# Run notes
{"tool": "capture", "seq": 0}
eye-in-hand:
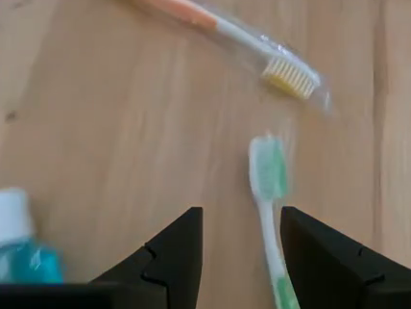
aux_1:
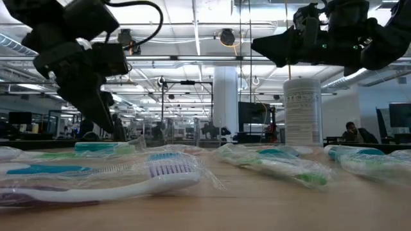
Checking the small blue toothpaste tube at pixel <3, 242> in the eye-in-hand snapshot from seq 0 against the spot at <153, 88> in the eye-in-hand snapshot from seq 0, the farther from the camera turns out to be the spot at <153, 88> in the eye-in-hand snapshot from seq 0.
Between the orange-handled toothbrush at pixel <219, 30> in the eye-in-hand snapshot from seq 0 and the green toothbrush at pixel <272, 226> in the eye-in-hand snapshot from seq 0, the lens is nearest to the green toothbrush.
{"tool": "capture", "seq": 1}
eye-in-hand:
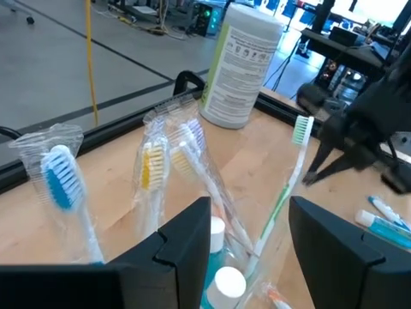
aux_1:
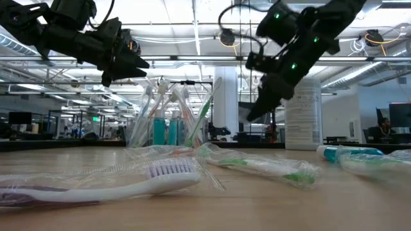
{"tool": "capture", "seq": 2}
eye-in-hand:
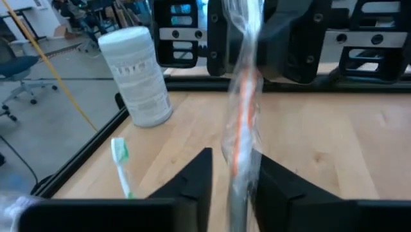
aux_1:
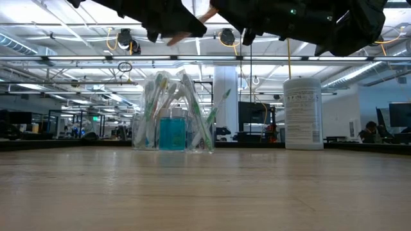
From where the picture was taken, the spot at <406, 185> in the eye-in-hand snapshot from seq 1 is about 11 inches away.
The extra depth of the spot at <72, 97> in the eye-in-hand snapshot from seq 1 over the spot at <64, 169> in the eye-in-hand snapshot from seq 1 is 79 inches.
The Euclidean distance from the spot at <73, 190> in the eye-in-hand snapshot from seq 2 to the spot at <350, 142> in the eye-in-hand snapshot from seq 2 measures 20 inches.
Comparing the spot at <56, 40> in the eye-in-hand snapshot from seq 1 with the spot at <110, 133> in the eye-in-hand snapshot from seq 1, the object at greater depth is the spot at <56, 40> in the eye-in-hand snapshot from seq 1.
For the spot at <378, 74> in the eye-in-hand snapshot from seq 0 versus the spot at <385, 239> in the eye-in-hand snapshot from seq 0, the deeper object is the spot at <378, 74> in the eye-in-hand snapshot from seq 0.
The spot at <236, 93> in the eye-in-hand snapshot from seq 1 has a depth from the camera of 20 inches.
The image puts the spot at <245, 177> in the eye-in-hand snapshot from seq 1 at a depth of 18 inches.
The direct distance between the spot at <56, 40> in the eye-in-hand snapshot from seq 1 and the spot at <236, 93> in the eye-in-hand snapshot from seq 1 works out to 119 inches.
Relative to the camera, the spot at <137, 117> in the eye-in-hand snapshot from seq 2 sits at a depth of 19 inches.
